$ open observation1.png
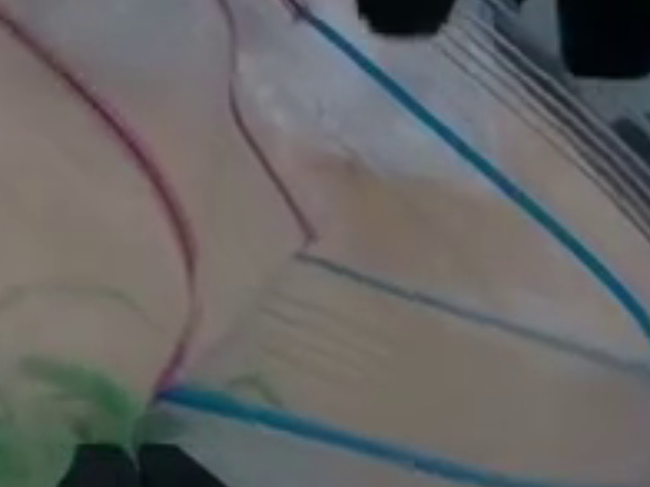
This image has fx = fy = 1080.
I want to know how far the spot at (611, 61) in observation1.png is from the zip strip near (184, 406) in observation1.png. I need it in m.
about 0.138 meters
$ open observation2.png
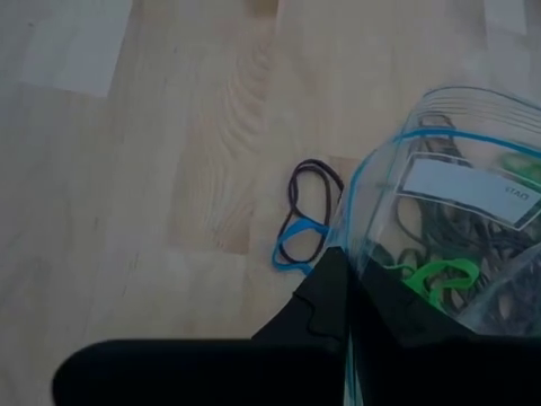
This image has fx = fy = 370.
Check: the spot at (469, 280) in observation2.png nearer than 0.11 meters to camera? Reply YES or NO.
NO
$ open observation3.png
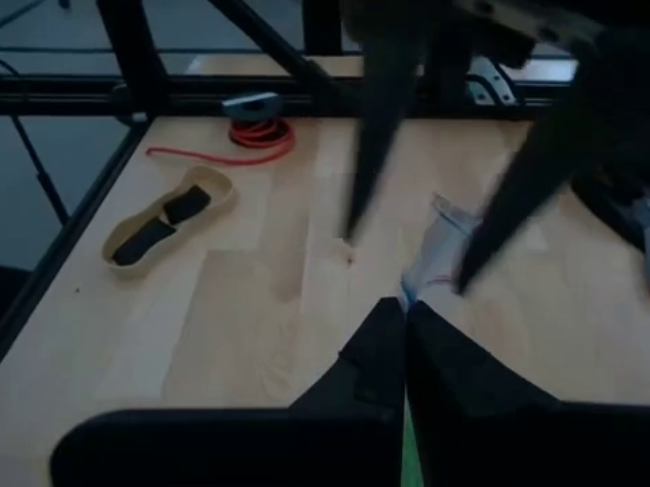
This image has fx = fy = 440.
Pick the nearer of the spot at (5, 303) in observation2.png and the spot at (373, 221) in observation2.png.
the spot at (5, 303) in observation2.png
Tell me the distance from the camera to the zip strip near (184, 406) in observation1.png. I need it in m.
about 0.253 meters
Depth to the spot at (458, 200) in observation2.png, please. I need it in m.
about 0.233 meters
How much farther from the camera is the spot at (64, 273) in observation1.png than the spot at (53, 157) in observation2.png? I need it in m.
0.074 meters
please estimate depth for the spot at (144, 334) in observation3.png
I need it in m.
about 0.331 meters
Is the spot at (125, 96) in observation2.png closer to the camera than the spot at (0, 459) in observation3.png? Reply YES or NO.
YES
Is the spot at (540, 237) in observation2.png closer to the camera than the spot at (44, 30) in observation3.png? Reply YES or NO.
YES
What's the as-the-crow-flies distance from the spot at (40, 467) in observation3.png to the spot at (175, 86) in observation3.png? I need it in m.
about 0.444 meters
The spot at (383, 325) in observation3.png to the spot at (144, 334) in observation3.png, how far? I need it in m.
about 0.288 meters
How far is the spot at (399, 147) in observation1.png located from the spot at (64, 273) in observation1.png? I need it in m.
about 0.136 meters
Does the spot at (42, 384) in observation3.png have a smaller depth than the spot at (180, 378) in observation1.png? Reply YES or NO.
NO
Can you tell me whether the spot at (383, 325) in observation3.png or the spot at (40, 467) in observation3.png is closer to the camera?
the spot at (383, 325) in observation3.png
